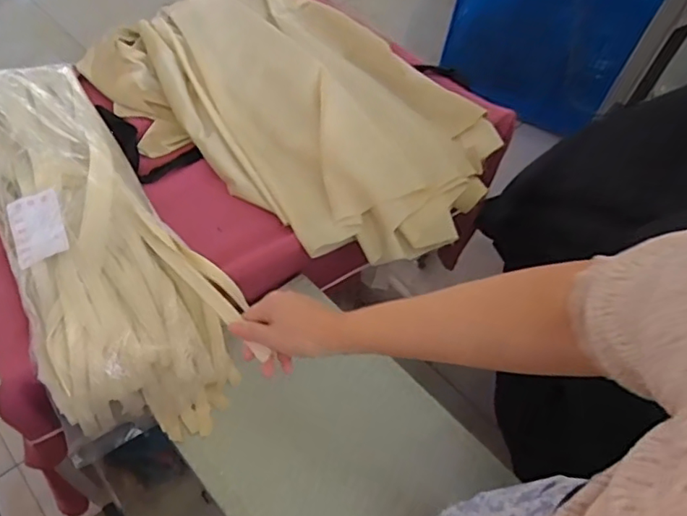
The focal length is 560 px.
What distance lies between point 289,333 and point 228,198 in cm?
29.7

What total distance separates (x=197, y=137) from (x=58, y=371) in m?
0.40

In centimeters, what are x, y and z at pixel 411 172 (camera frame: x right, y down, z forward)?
(7.9, -10.5, 74.4)

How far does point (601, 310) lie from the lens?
0.35 meters

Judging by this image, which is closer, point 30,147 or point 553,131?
point 30,147

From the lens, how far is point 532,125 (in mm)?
1645

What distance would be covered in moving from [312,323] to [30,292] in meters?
0.32

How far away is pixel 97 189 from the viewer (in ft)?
2.18

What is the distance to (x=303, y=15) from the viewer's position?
93.2 centimetres

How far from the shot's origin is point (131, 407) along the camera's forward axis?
1.986 ft

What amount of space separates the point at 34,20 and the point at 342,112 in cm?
145.8

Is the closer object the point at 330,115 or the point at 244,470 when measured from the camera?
the point at 244,470

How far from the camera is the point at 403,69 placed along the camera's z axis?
87.7 cm

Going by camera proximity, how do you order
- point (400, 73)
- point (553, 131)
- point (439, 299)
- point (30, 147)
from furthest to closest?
1. point (553, 131)
2. point (400, 73)
3. point (30, 147)
4. point (439, 299)

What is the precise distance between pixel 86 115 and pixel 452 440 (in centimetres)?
64.6

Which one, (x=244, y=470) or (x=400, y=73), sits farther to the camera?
(x=400, y=73)

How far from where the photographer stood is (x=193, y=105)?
2.642ft

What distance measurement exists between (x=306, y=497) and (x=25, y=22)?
69.24 inches

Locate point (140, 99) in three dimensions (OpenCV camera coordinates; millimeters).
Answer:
(-311, -241, 831)

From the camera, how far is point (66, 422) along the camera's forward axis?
0.55 m

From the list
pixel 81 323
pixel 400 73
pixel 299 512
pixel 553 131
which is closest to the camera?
pixel 81 323

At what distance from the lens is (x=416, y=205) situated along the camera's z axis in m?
0.73

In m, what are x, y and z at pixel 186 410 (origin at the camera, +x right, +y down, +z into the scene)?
(-0.184, 0.178, 0.620)
